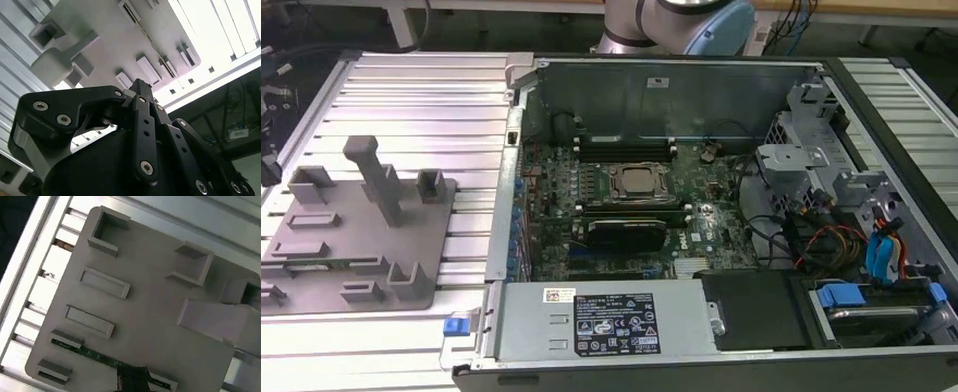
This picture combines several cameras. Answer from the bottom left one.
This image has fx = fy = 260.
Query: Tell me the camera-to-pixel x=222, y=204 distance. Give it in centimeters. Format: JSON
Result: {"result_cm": 31.9}
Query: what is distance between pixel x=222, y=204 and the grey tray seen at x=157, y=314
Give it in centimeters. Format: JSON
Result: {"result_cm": 15.7}
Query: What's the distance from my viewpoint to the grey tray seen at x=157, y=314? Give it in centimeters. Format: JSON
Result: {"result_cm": 30.4}
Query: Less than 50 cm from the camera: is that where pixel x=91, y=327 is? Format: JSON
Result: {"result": true}
